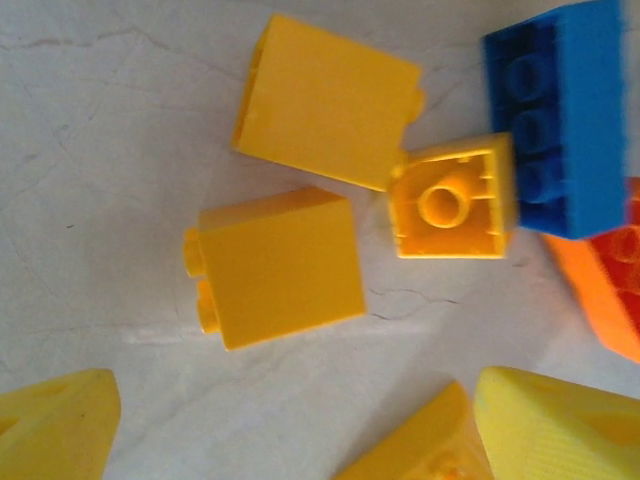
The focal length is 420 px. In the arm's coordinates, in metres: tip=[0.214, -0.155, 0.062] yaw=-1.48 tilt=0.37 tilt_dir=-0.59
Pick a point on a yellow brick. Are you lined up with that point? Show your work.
Yellow brick: pixel (275, 256)
Where the gripper would land: (260, 315)
Error right in the picture ≈ -0.002 m
Error up in the picture ≈ 0.027 m
Picture right, in the arm's axes = (cos(yaw), sin(yaw)) = (cos(-1.48), sin(-1.48)) = (0.091, -0.996)
Picture up, in the arm's axes = (-sin(yaw), cos(yaw)) = (0.996, 0.091)
Move = error right · picture right + error up · picture up = -0.002 · (0.091, -0.996) + 0.027 · (0.996, 0.091) = (0.027, 0.004) m
Target = tip + move = (0.214, -0.155) + (0.027, 0.004) = (0.241, -0.151) m
Length of the move = √(0.027² + 0.004²) = 0.027 m
Lined up (within 0.02 m)? 0.027 ≥ 0.02, so no
